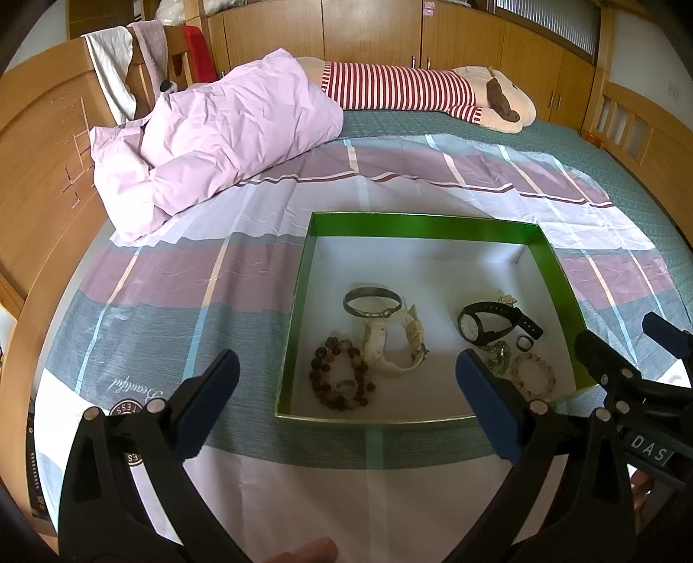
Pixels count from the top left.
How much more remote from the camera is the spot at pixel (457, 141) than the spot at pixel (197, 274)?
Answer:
Around 22.4 centimeters.
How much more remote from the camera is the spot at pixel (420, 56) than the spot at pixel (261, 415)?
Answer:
Around 55.9 centimeters.
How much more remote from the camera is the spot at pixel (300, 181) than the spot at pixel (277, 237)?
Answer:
Around 9.8 centimeters.
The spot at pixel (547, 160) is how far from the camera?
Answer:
Around 53.6 centimeters.
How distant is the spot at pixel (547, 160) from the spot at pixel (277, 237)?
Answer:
Around 73.0 centimeters.
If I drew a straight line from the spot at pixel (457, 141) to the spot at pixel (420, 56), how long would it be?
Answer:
Around 60.4 centimeters.
